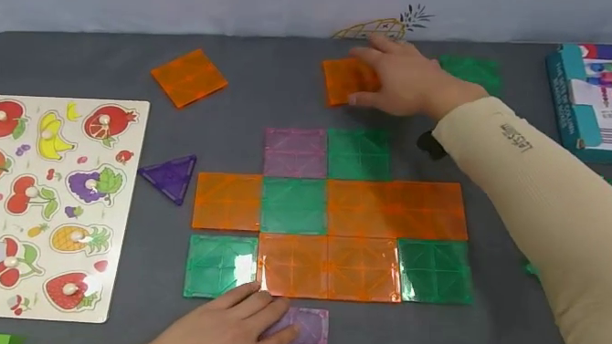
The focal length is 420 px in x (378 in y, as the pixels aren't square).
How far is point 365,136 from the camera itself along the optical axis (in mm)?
534

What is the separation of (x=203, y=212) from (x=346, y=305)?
0.189 metres

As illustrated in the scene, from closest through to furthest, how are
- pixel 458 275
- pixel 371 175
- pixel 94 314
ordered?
1. pixel 94 314
2. pixel 458 275
3. pixel 371 175

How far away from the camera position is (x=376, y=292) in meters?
0.438

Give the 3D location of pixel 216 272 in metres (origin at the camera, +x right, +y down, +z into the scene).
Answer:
(-0.094, 0.118, 0.428)

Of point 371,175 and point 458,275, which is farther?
point 371,175

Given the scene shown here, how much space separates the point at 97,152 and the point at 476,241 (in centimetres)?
44.9

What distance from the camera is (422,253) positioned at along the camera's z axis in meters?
0.467

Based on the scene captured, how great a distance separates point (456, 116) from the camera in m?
0.392

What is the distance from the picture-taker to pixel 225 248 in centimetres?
44.3

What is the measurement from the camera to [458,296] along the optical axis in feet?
1.482

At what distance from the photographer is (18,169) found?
46.2 centimetres

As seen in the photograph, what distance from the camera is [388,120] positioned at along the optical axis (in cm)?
55.2

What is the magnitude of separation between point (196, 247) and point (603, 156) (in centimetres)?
46.6

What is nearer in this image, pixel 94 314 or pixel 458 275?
pixel 94 314

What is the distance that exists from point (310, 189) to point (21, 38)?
1.541 feet

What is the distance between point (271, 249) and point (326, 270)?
0.210 feet

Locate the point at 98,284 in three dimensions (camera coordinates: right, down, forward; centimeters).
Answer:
(-21.8, 13.1, 41.3)

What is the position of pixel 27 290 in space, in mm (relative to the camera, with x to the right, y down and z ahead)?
(-290, 137, 400)

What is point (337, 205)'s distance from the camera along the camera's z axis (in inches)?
19.03

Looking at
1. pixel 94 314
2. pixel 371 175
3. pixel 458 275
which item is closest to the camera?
pixel 94 314

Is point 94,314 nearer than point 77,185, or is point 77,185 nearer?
point 94,314

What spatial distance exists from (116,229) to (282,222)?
18.6 cm
